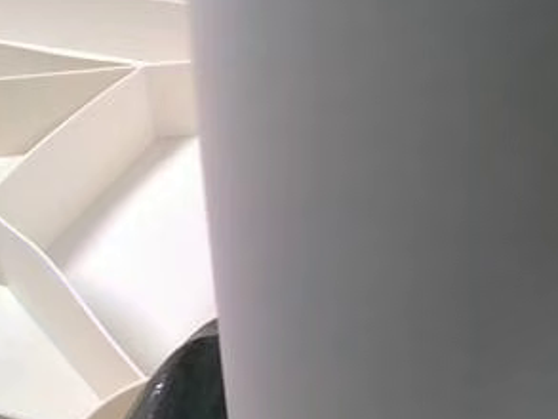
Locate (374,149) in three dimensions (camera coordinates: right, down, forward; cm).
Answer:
(0.6, -0.4, 4.9)

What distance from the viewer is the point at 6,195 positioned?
27.2 cm

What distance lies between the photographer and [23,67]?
35.0 cm

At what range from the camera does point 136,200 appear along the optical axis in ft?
0.996

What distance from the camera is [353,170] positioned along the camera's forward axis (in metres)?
0.050

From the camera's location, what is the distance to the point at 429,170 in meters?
0.048

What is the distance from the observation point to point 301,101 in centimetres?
5.0

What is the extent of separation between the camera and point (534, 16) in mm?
43

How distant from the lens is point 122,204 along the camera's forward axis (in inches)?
11.88

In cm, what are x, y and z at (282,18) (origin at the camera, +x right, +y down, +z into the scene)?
(0.0, -1.2, 4.9)

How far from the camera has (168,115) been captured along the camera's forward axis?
349 millimetres
